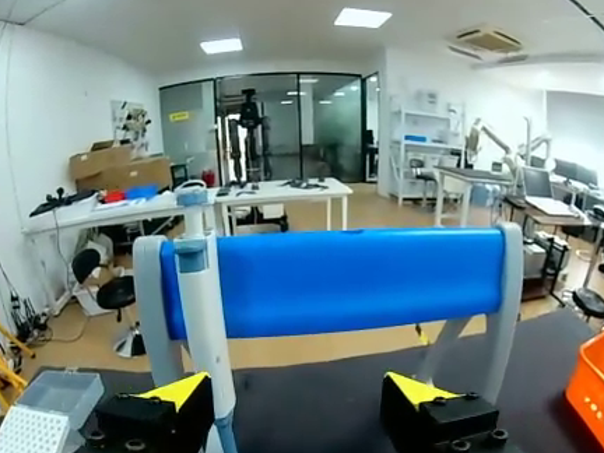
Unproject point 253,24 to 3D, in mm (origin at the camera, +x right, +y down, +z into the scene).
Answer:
(-600, -2688, 3206)

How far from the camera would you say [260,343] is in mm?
1565

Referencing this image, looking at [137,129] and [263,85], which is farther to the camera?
[263,85]

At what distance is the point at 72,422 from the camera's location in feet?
0.728

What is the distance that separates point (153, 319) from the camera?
17.7cm

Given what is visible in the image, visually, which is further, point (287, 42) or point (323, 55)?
point (323, 55)

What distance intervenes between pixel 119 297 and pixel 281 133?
187.65 inches

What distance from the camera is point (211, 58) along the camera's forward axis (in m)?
4.544

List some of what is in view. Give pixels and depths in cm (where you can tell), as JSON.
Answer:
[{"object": "blue stand", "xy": [339, 277], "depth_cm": 19.2}, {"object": "white tip box", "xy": [28, 436]}]

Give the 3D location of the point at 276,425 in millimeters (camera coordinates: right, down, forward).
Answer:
(-32, 249, 312)

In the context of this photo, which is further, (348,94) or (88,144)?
(348,94)

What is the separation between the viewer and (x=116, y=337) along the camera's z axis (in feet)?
5.058

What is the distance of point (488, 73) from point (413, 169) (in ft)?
8.510

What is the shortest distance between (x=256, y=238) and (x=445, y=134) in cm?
497.6

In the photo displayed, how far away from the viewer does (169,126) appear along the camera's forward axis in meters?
5.226

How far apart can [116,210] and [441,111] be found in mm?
4617

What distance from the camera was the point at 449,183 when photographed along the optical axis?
3.687 meters

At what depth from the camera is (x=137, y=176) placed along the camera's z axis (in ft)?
8.609
